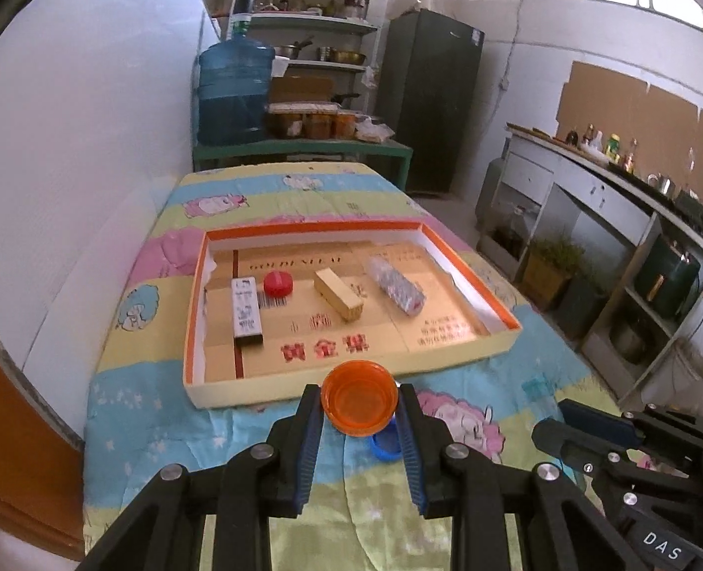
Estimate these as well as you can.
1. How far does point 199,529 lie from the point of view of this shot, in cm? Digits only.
5.6
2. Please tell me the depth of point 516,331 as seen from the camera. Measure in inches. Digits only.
10.3
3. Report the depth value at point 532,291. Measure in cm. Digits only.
128.8
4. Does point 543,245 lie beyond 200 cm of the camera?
No
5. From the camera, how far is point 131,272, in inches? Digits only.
12.8
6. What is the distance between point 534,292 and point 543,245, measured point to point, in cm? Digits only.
23.4
